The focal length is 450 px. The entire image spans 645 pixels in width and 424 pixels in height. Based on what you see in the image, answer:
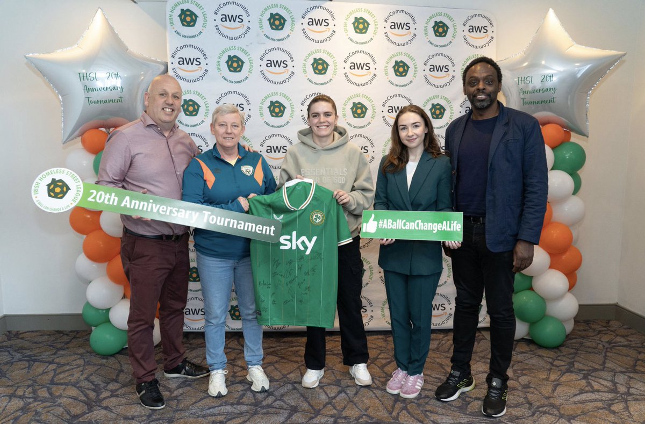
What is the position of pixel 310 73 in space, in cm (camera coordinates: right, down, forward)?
(-10, -111, 363)

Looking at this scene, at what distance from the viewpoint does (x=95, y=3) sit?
361 cm

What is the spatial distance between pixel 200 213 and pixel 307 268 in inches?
26.8

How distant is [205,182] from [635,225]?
3.63 meters

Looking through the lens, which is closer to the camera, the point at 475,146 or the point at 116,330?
the point at 475,146

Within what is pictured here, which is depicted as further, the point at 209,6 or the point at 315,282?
the point at 209,6

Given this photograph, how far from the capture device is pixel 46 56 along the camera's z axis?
302cm

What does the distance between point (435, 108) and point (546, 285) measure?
163 cm

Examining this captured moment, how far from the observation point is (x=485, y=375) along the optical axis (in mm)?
2932

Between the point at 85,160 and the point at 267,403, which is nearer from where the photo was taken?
the point at 267,403

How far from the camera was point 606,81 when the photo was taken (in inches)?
154

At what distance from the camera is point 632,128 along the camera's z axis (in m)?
3.92

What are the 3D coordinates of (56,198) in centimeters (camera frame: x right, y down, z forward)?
(-131, -7, 222)

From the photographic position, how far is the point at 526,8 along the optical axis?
384cm

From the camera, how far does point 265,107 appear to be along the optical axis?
3611 mm

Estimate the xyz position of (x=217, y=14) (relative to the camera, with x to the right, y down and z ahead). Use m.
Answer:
(-0.81, -1.53, 3.50)

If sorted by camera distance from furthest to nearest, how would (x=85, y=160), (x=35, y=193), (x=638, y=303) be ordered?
1. (x=638, y=303)
2. (x=85, y=160)
3. (x=35, y=193)

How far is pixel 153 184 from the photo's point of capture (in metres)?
2.54

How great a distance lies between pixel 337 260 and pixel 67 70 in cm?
220

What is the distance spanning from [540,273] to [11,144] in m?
4.28

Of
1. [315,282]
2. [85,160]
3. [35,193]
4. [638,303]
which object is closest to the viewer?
[35,193]

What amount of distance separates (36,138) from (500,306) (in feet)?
12.0

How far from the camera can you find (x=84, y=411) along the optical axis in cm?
254
